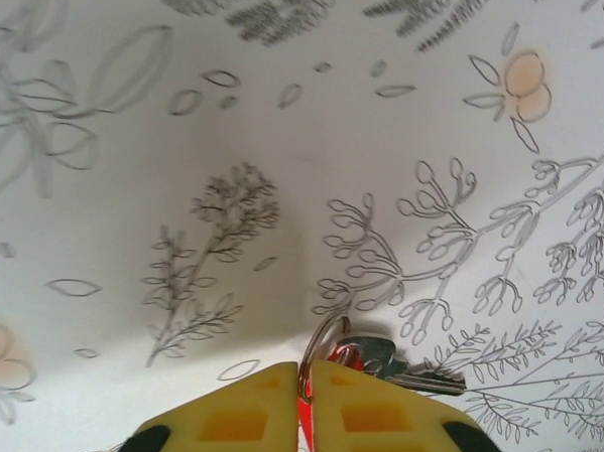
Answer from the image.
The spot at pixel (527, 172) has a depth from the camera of 0.104 metres.
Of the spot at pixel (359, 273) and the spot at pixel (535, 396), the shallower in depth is the spot at pixel (359, 273).
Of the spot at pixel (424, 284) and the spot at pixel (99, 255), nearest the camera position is the spot at pixel (99, 255).
